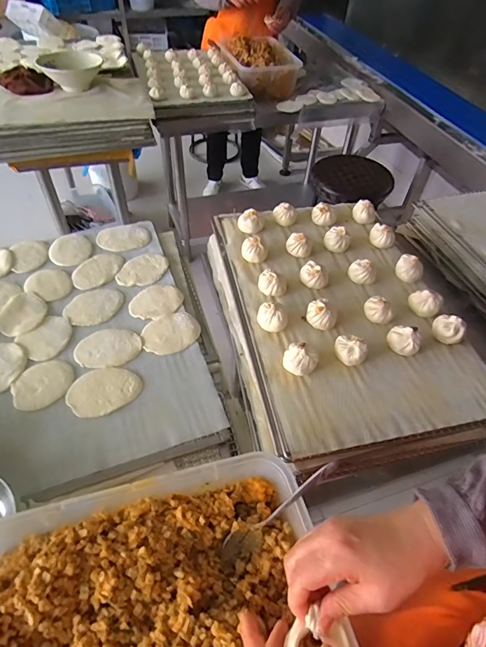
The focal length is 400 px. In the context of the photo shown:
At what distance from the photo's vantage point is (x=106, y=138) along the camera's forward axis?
1317 mm

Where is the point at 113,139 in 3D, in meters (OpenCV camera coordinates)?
(-0.433, -0.616, 1.320)

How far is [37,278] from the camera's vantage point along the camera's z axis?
0.831 meters

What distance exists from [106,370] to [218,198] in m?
1.875

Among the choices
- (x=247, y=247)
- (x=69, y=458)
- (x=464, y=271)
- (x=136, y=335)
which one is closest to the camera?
(x=69, y=458)

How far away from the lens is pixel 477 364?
2.283 feet

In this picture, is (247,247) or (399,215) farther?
(399,215)

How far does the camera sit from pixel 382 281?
829 mm

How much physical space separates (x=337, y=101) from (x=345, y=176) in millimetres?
428

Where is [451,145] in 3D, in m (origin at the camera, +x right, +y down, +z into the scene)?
(0.757, -0.645, 1.432)

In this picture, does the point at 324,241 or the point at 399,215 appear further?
the point at 399,215

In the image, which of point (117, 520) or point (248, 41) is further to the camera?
point (248, 41)

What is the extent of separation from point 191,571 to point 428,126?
166.1 cm

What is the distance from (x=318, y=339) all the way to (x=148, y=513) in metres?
0.415

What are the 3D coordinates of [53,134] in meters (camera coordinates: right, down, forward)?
(-0.603, -0.601, 1.256)

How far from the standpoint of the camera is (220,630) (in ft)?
1.295

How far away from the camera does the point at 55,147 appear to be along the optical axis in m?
1.307

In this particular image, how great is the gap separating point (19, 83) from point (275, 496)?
1569 millimetres

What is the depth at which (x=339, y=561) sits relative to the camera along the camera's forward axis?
0.324 m

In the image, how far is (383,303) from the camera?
733 mm

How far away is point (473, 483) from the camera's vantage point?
0.355 meters

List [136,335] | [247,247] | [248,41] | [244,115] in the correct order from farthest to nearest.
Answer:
[248,41], [244,115], [247,247], [136,335]

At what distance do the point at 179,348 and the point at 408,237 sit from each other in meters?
0.729
